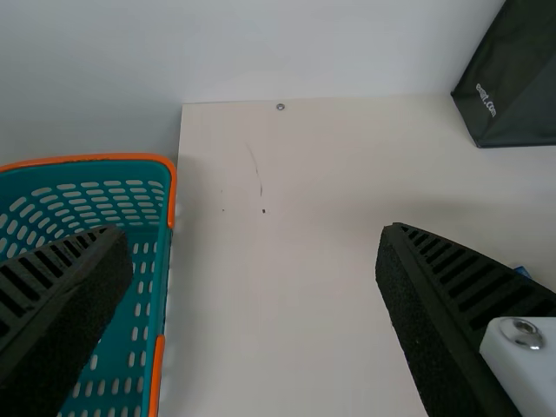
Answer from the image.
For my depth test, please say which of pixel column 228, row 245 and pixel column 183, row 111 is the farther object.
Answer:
pixel column 183, row 111
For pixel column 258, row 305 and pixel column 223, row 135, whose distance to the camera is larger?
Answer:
pixel column 223, row 135
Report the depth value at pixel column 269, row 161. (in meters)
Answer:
0.535 meters
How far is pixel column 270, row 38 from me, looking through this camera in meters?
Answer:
0.514 meters
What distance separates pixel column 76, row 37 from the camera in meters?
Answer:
0.485 meters
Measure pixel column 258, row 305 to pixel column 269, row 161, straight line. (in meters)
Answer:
0.225 meters
